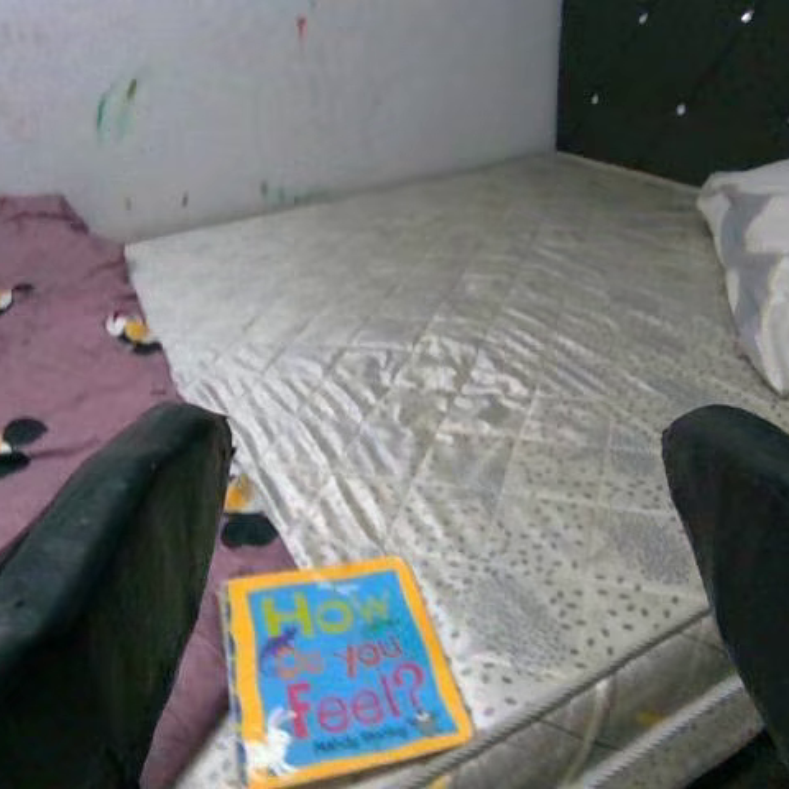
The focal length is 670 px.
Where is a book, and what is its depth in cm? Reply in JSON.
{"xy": [341, 669], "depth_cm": 50.5}
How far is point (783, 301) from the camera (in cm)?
79.9
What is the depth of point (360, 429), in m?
0.793
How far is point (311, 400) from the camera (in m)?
0.853
